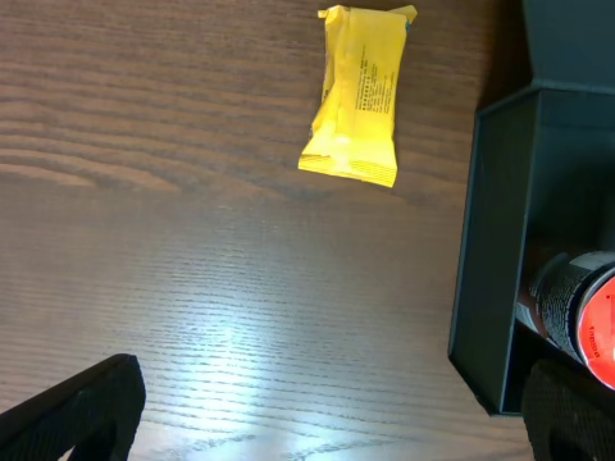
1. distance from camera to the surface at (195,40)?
28.8 centimeters
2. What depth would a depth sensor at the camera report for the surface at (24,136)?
29.9 centimeters
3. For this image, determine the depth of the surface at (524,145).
22.0 centimeters
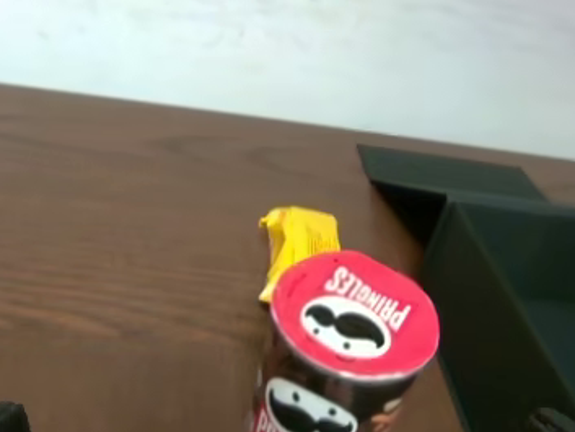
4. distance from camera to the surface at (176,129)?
55.3 centimeters
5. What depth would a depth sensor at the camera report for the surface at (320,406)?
20.0 centimeters
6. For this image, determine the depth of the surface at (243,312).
34.7 centimeters
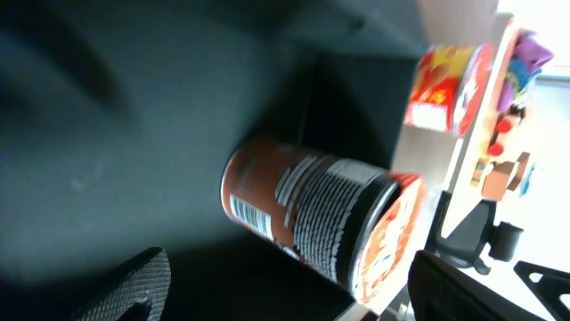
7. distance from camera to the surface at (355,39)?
15.6 centimeters
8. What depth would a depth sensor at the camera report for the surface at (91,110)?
12.0 centimeters
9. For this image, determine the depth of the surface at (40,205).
11.6 centimeters
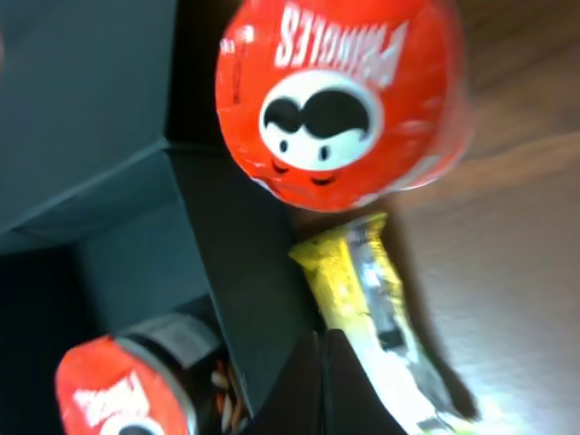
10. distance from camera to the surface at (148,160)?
16.9 centimeters
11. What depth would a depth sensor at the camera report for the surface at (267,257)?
19.5 centimeters
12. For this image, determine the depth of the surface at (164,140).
15.9 centimeters
